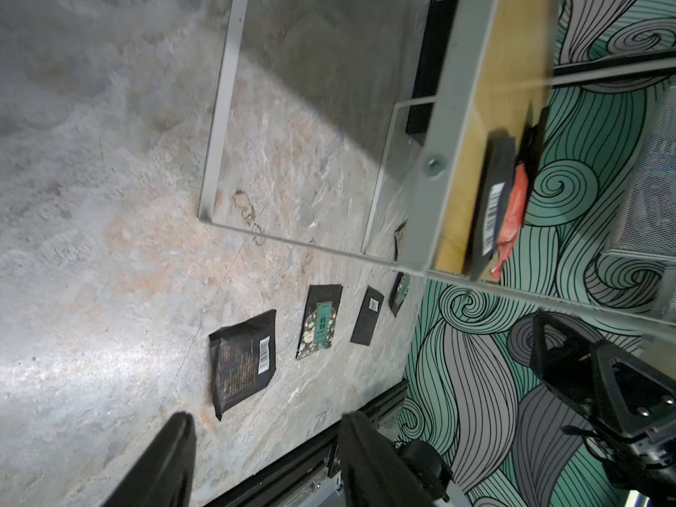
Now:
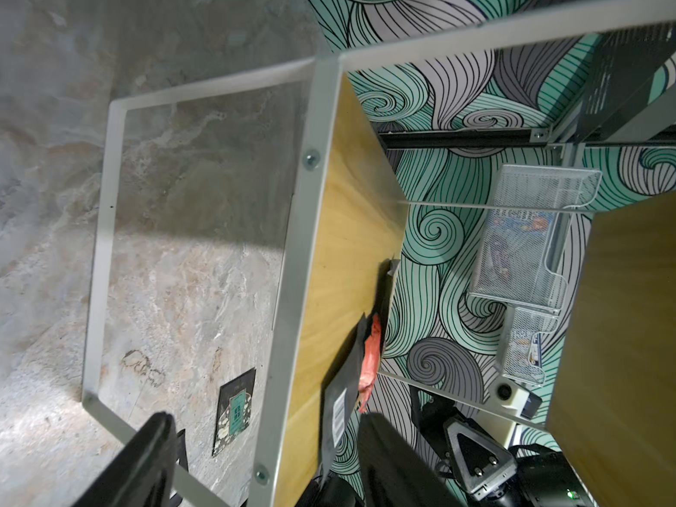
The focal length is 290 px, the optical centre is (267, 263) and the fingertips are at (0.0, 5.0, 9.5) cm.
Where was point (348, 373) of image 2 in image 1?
[507, 171]
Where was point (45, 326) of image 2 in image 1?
[177, 117]
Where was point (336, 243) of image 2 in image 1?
out of view
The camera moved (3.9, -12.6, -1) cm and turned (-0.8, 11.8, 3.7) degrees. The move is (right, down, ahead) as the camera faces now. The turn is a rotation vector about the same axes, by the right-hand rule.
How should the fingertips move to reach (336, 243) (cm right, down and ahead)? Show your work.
Same point in image 1: out of view, so can't triangulate
Depth by eye ~ 14.1 cm
Right of the camera = (x - centre x) * depth / focal length = (336 - 267) * 14.1 / 290 = 3.4 cm
Down from the camera = (y - centre y) * depth / focal length = (243 - 263) * 14.1 / 290 = -1.0 cm
Offset = (right, down, depth) - fingertips = (3.4, -1.0, 14.1) - (0.0, 5.0, 9.5) = (3.4, -6.0, 4.6) cm
Would closing now pinch that exact spot? no
